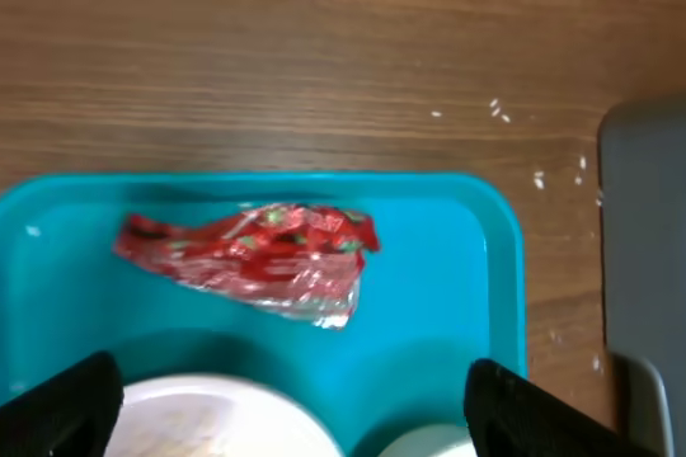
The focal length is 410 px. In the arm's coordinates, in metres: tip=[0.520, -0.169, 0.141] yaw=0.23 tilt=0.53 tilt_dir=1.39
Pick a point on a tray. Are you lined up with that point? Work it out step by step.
Tray: at (57, 304)
Going straight down, the gripper lands at: (240, 304)
Gap right in the picture ≈ -0.092 m
Gap up in the picture ≈ -0.002 m
Picture right, in the arm's axes = (cos(yaw), sin(yaw)) = (cos(0.23), sin(0.23)) = (0.974, 0.228)
Picture up, in the arm's axes = (-sin(yaw), cos(yaw)) = (-0.228, 0.974)
Move = gap right × picture right + gap up × picture up = -0.092 × (0.974, 0.228) + (-0.002) × (-0.228, 0.974) = (-0.089, -0.023) m
Target = tip + move = (0.520, -0.169) + (-0.089, -0.023) = (0.431, -0.192) m
Distance to move = √((-0.089)² + (-0.023)²) = 0.092 m
Lined up (within 0.02 m)? 0.092 ≥ 0.02, so no
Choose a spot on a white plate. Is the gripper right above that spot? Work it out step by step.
White plate: at (193, 417)
Going straight down, the gripper lands at: (240, 304)
Gap right in the picture ≈ -0.022 m
Gap up in the picture ≈ -0.064 m
Picture right, in the arm's axes = (cos(yaw), sin(yaw)) = (cos(0.23), sin(0.23)) = (0.974, 0.228)
Picture up, in the arm's axes = (-sin(yaw), cos(yaw)) = (-0.228, 0.974)
Move = gap right × picture right + gap up × picture up = -0.022 × (0.974, 0.228) + (-0.064) × (-0.228, 0.974) = (-0.007, -0.067) m
Target = tip + move = (0.520, -0.169) + (-0.007, -0.067) = (0.513, -0.236) m
Distance to move = √((-0.007)² + (-0.067)²) = 0.067 m
Lined up (within 0.02 m)? 0.067 ≥ 0.02, so no
